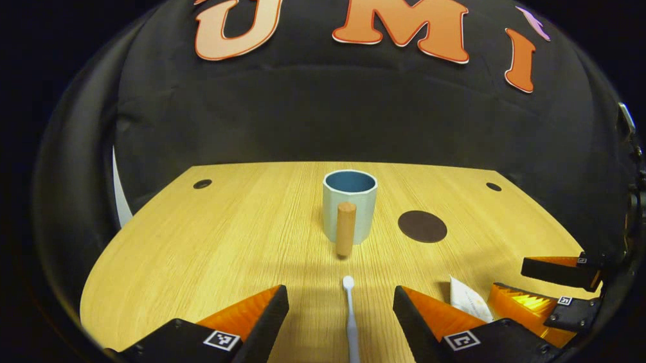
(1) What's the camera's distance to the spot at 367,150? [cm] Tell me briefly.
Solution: 54.4 centimetres.
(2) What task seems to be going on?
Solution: Handling tabletop items, perhaps the mug or stick.
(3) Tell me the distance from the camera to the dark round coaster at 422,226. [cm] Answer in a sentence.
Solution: It's about 31.4 centimetres away.
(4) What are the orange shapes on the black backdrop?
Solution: They are large cut-out letters.
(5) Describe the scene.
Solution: A light wooden table stands in front of a black backdrop decorated with orange letters. A pale mug with a wooden handle sits on the table, with a thin pale stick with a rounded tip in front of it. Black and orange gripper parts with square markers reach in from the bottom and right.
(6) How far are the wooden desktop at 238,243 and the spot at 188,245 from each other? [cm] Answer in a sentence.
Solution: The distance is about 10.0 centimetres.
